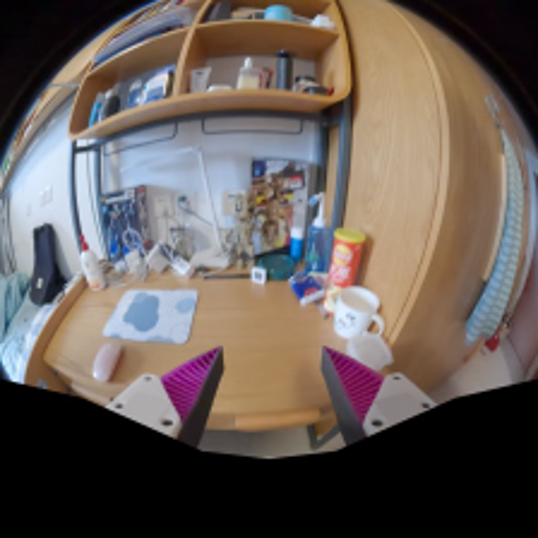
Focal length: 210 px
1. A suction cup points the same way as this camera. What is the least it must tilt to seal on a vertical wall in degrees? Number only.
30
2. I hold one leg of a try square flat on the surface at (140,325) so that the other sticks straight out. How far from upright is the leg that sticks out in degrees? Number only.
2
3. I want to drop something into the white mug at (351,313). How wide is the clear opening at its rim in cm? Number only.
10.1
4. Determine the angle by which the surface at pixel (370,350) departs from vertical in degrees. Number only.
89
